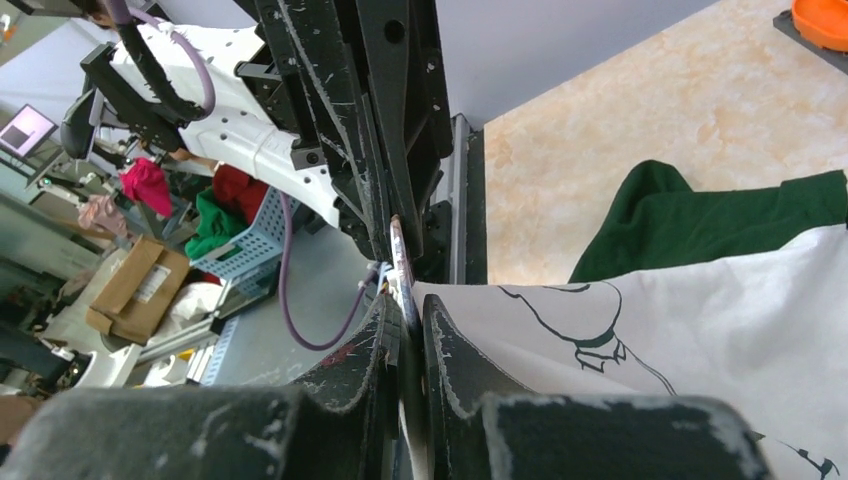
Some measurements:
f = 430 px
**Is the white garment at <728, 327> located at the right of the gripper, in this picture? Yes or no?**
Yes

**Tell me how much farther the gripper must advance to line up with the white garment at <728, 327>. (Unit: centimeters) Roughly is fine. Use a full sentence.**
Along the gripper's pointing direction, the white garment at <728, 327> lies ahead of the fingertips by 6 centimeters.

